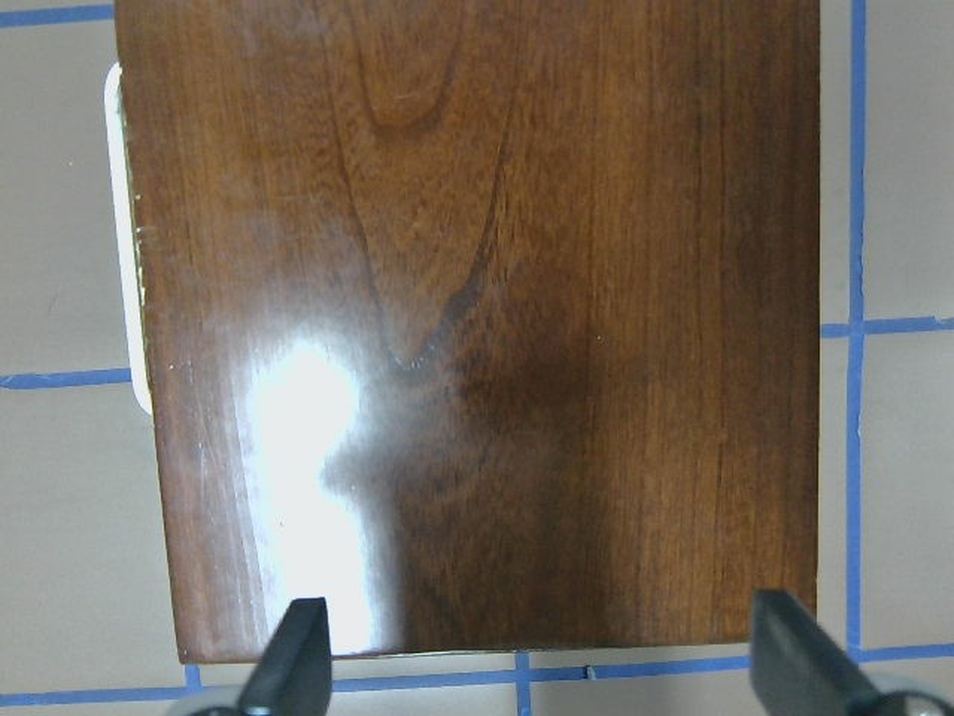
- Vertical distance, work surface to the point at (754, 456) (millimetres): 0
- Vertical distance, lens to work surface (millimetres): 267
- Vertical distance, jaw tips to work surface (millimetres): 114
